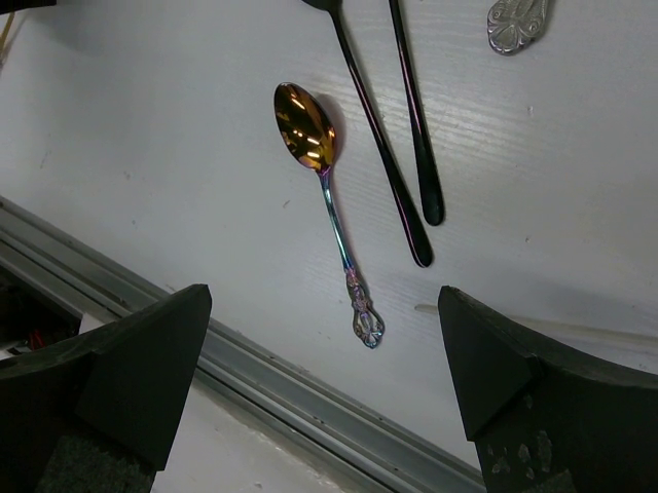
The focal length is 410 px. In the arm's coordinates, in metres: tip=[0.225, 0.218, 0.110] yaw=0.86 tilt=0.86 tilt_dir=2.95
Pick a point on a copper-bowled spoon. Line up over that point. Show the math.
Copper-bowled spoon: pixel (321, 175)
Going straight down, the gripper lands at: (410, 256)
Offset right in the image ≈ -0.055 m
Offset up in the image ≈ 0.046 m
Image right, in the arm's axes = (cos(yaw), sin(yaw)) = (cos(0.86), sin(0.86)) = (0.652, 0.758)
Image up, in the arm's axes = (-sin(yaw), cos(yaw)) = (-0.758, 0.652)
Move = offset right * image right + offset up * image up = -0.055 * (0.652, 0.758) + 0.046 * (-0.758, 0.652) = (-0.071, -0.012) m
New position = tip + move = (0.225, 0.218) + (-0.071, -0.012) = (0.154, 0.206) m
Length of the move = sqrt((-0.071)^2 + (-0.012)^2) = 0.072 m
Lined up already (within 0.02 m)? 0.072 >= 0.02, so no
